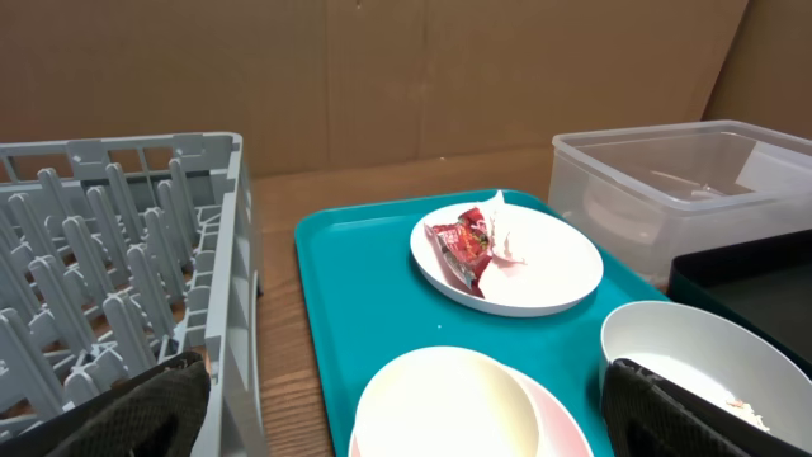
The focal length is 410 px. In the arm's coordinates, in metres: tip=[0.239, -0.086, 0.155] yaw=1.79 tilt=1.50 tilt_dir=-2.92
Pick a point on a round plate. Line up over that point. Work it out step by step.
Round plate: pixel (551, 283)
Spot straight below the gripper: below the image
Gap right in the image: about 0.141 m
Gap up in the image: about 0.243 m
Image right, in the arm's axes = (cos(yaw), sin(yaw)) = (cos(1.79), sin(1.79)) = (-0.217, 0.976)
Image up, in the arm's axes = (-sin(yaw), cos(yaw)) = (-0.976, -0.217)
Move = gap right * image right + gap up * image up = 0.141 * (-0.217, 0.976) + 0.243 * (-0.976, -0.217) = (-0.268, 0.085) m
New position = tip + move = (0.239, -0.086) + (-0.268, 0.085) = (-0.029, -0.001) m
Distance to move = sqrt((-0.268)^2 + 0.085^2) = 0.281 m
Lined up before the move (within 0.02 m)? 0.281 >= 0.02, so no
